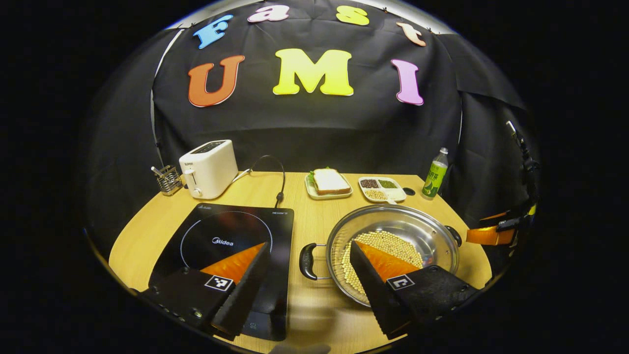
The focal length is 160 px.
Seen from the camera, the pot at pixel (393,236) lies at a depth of 29 cm.
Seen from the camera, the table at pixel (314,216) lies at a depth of 39 cm.
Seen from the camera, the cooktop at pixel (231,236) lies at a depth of 25 cm.
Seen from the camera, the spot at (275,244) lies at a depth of 25 cm.
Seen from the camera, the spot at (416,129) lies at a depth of 61 cm.
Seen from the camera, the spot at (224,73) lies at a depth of 45 cm.
